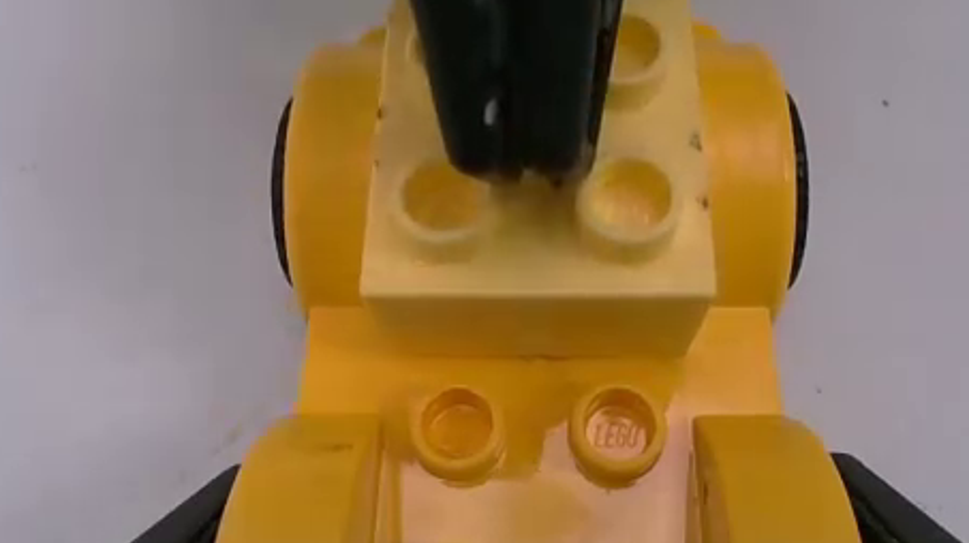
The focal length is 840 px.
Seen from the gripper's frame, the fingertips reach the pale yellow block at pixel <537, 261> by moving 0 millimetres to the left, 35 millimetres up and 5 millimetres back.
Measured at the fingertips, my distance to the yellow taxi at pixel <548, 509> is 14 millimetres.
